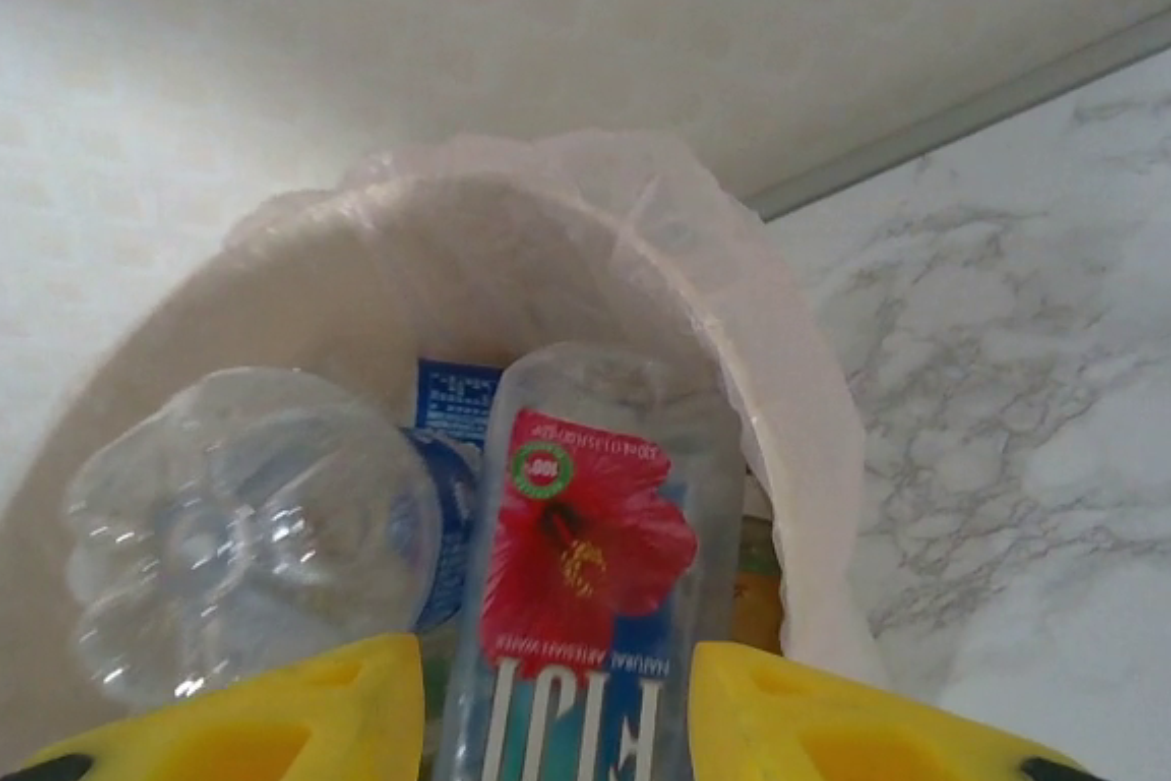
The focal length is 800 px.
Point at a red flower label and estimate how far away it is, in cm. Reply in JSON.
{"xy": [596, 548], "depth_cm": 15.8}
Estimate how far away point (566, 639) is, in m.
0.153
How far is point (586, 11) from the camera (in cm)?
42.1
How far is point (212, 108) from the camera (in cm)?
43.5
